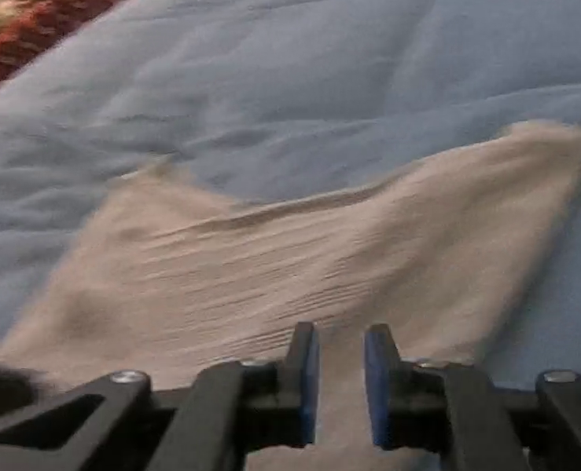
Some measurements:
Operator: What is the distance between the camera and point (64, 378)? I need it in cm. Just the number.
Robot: 22.8
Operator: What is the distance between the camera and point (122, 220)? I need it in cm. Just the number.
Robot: 32.8
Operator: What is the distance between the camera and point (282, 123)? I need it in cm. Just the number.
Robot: 40.0
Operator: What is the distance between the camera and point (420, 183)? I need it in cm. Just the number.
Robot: 22.8
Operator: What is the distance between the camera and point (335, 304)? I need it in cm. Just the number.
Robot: 19.9
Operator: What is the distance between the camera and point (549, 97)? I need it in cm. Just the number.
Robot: 29.0
